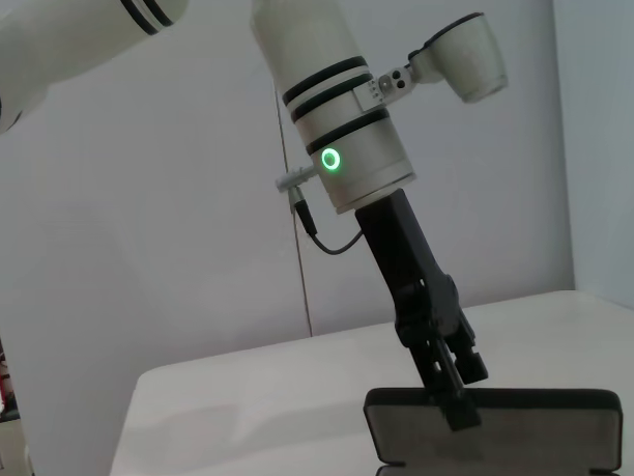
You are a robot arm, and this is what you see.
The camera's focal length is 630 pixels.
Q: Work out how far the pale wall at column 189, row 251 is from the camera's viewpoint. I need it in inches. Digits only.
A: 30.2
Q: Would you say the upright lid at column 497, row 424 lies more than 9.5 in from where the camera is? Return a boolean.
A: true
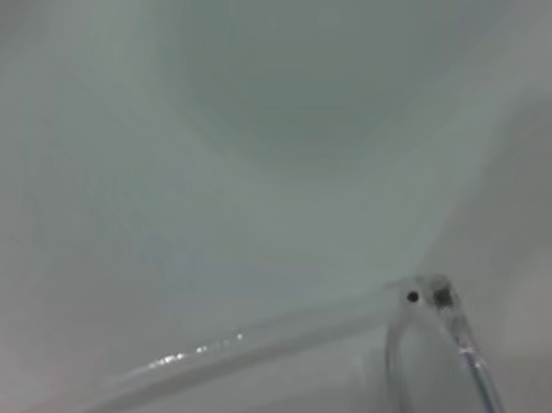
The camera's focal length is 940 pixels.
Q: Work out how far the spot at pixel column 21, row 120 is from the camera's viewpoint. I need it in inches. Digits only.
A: 8.2
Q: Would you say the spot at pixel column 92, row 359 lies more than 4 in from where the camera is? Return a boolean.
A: true
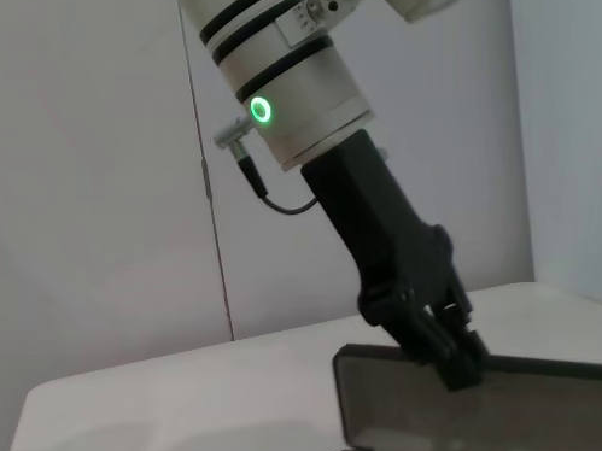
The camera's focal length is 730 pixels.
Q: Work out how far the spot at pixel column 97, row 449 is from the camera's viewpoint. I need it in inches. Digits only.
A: 22.6
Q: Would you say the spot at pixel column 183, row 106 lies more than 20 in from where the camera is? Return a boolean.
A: true
